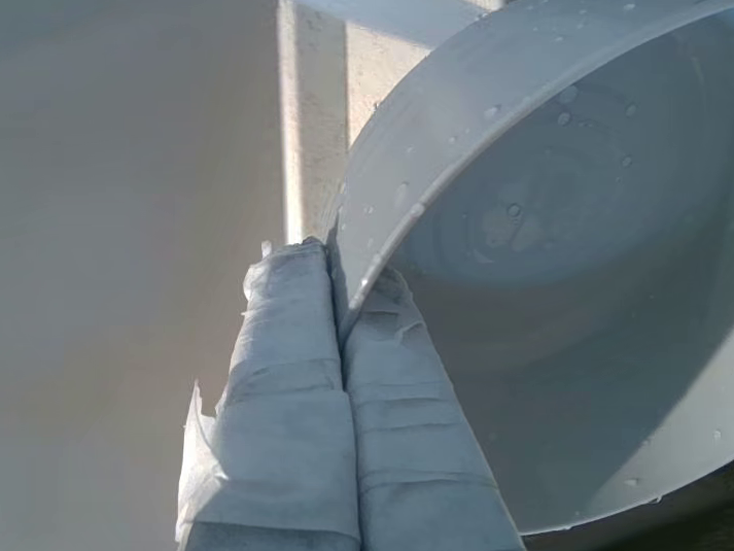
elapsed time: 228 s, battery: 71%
<question>how far the bowl at (632, 259) from the surface at (558, 313)
Measure in millimetres. Return JSON.</question>
<answer>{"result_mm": 24}</answer>
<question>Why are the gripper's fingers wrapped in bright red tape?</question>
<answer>They aren't; the wrapping is whitish grey.</answer>
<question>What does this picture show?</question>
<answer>Two gripper fingers wrapped in pale tape are pinching the rim of a wet, grey-white round container in partial sunlight.</answer>
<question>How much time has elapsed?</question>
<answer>The elapsed time is 228 seconds.</answer>
<question>Find the depth of the surface at (624, 229). Measure in millimetres. Return JSON.</question>
<answer>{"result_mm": 184}</answer>
<question>Check whether the distance from the camera to the bowl at (632, 259) exceeds 81 mm. Return JSON.</question>
<answer>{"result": true}</answer>
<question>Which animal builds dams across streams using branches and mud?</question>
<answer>The beaver.</answer>
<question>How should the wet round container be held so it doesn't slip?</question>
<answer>Grip the rim firmly and keep it level.</answer>
